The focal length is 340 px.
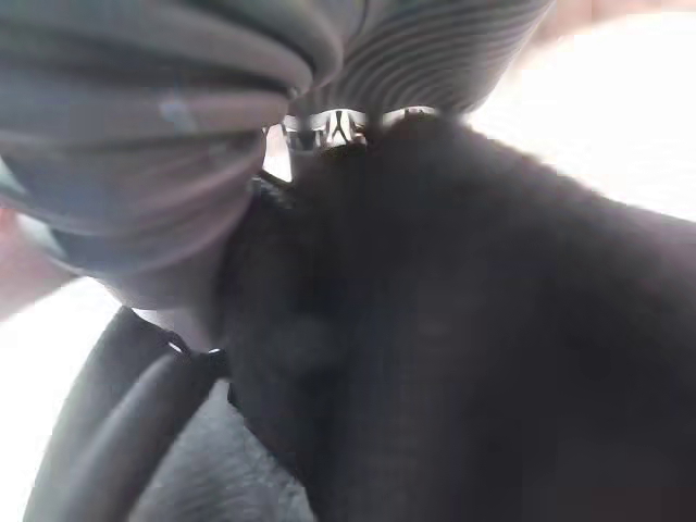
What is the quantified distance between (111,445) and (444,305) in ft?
0.251

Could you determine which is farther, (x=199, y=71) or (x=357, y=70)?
(x=357, y=70)

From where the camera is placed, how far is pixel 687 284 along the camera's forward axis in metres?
0.054

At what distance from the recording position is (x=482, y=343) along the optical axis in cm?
6.2

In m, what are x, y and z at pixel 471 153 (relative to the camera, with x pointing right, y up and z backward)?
(0.031, 0.027, -0.075)

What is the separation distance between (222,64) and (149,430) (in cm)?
7.4

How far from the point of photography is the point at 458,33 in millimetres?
62

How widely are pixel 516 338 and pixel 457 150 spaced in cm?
4.2

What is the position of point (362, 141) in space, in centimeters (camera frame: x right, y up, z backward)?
(0.8, 3.4, -8.8)

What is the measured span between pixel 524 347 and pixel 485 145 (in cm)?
4.4

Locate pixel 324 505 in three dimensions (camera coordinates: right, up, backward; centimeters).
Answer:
(-0.1, -4.3, -6.5)

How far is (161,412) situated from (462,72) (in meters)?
0.098

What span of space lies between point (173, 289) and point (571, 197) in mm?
77

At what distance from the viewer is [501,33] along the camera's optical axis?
0.063 m

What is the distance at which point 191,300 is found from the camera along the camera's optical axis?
0.071 meters

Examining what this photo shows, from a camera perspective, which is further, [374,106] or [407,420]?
[374,106]

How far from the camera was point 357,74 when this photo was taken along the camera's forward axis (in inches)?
2.90

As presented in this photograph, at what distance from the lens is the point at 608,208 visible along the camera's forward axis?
6.1 centimetres

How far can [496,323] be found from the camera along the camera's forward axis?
0.062m

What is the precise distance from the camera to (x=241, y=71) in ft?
0.159
